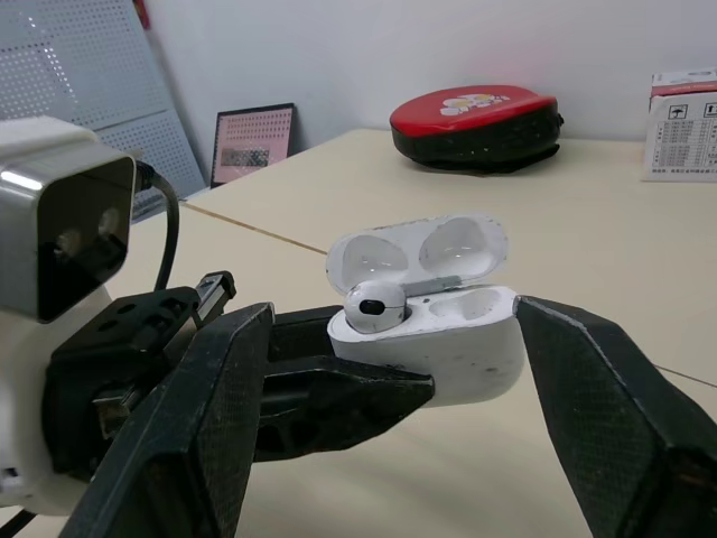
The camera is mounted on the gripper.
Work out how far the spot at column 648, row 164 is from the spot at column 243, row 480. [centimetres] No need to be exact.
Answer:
53 cm
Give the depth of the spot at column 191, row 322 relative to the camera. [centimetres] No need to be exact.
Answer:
14 cm
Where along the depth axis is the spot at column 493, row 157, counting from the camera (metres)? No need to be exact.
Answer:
0.52 m
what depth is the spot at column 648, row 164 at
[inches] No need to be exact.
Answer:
18 in
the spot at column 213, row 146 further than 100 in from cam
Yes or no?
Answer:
no
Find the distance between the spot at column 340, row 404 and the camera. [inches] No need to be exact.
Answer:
4 in
